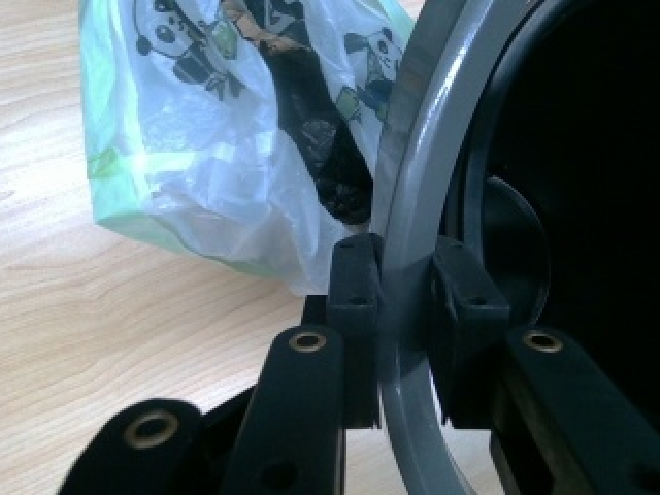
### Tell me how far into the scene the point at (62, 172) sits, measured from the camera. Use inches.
Approximately 15.0 inches.

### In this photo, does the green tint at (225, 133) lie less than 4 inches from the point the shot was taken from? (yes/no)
No.

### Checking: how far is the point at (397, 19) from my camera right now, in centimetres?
Approximately 27.9 centimetres.

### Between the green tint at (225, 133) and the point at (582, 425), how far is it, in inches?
Approximately 8.0 inches.

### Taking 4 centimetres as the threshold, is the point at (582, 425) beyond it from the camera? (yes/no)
Yes.

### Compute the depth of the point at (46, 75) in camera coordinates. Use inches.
Approximately 15.2 inches.

